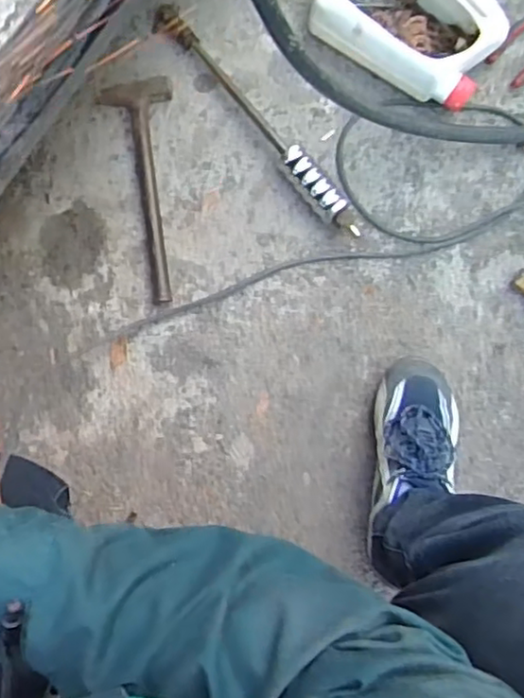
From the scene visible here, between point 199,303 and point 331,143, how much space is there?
0.277 m

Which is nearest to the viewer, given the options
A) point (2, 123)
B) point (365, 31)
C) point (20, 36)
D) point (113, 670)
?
point (113, 670)

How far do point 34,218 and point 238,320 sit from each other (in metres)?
0.298

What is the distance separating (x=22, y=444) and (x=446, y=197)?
636 millimetres

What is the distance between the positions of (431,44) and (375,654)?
0.765m

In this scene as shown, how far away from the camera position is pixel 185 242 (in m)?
0.850

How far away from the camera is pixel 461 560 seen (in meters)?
0.423

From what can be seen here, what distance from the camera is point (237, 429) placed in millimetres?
834

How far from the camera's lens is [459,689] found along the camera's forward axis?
30.4cm

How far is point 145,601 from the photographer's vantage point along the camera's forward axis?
0.379 m

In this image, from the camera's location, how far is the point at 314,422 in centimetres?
83.3

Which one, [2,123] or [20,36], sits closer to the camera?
[20,36]

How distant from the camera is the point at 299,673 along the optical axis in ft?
1.131

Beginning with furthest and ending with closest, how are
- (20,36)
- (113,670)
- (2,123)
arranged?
(2,123) > (20,36) > (113,670)

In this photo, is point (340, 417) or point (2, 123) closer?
point (2, 123)

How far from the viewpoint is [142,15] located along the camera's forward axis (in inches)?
34.38

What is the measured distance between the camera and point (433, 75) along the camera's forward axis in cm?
80.0

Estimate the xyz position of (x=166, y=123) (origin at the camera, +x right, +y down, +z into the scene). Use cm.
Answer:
(-12.6, -30.0, 86.5)

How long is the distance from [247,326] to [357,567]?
334 millimetres

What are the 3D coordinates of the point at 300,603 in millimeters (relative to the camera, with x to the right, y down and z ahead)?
(21, 140, 361)

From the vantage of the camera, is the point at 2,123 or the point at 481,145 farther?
the point at 481,145

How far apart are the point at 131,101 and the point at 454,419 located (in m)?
0.577

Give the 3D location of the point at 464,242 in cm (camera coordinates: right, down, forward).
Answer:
(26.9, -14.1, 84.4)
